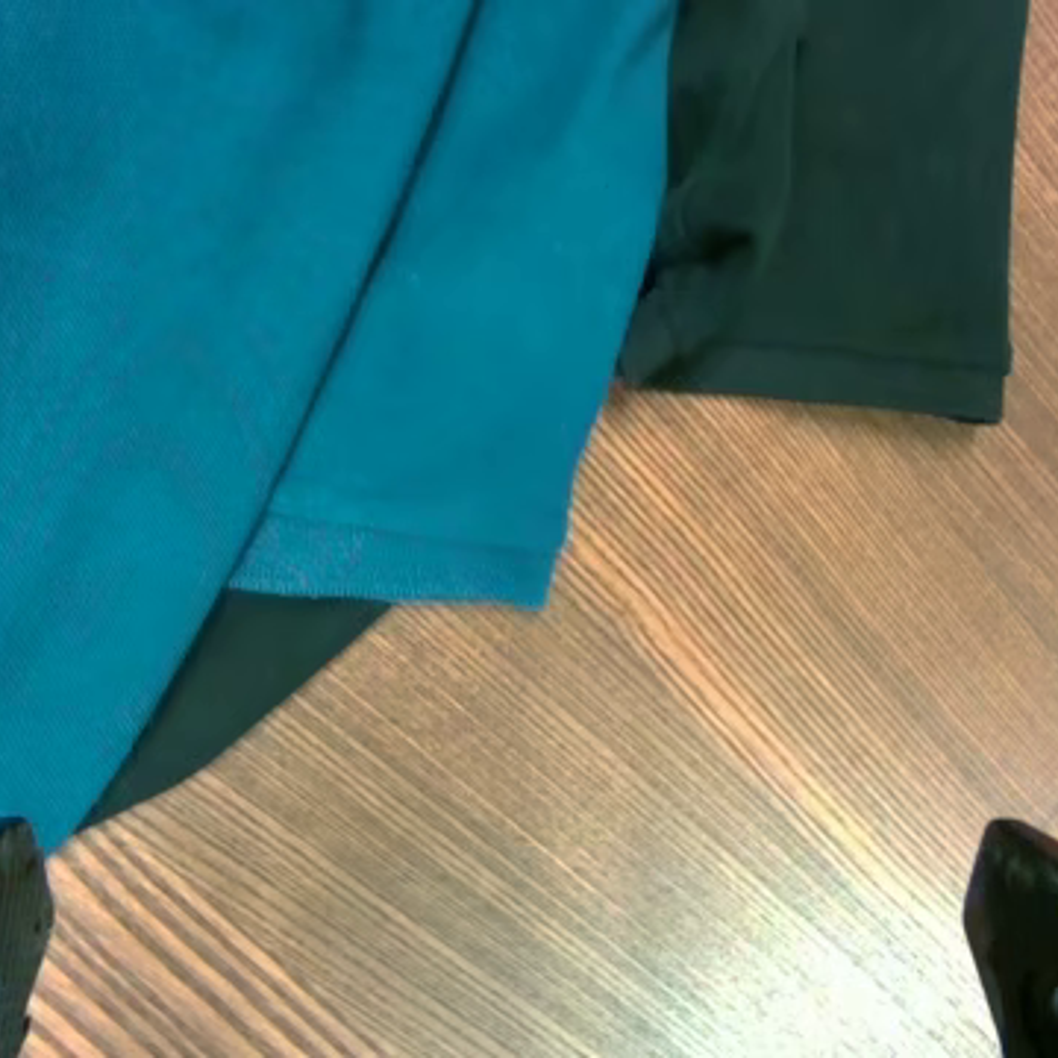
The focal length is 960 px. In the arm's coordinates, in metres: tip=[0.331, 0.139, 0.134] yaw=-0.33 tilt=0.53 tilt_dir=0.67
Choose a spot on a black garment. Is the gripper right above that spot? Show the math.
Black garment: pixel (830, 254)
Where the gripper would land: (331, 659)
Offset right in the picture ≈ 0.134 m
Offset up in the picture ≈ 0.109 m
Picture right, in the arm's axes = (cos(yaw), sin(yaw)) = (cos(-0.33), sin(-0.33)) = (0.946, -0.324)
Picture up, in the arm's axes = (-sin(yaw), cos(yaw)) = (0.324, 0.946)
Move = offset right · picture right + offset up · picture up = 0.134 · (0.946, -0.324) + 0.109 · (0.324, 0.946) = (0.162, 0.060) m
Target = tip + move = (0.331, 0.139) + (0.162, 0.060) = (0.493, 0.199) m
Length of the move = √(0.162² + 0.060²) = 0.173 m
Lined up (within 0.02 m)? 0.173 ≥ 0.02, so no
